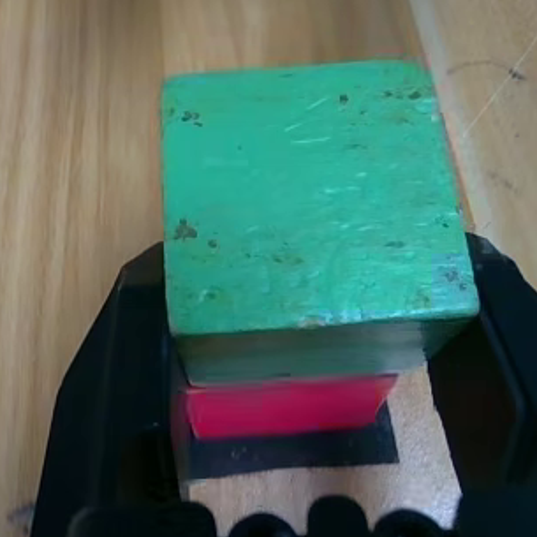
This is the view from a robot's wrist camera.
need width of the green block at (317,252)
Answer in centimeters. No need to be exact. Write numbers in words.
Four centimetres

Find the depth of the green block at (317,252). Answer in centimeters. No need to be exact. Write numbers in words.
Nine centimetres

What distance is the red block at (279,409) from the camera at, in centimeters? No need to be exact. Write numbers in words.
Thirteen centimetres

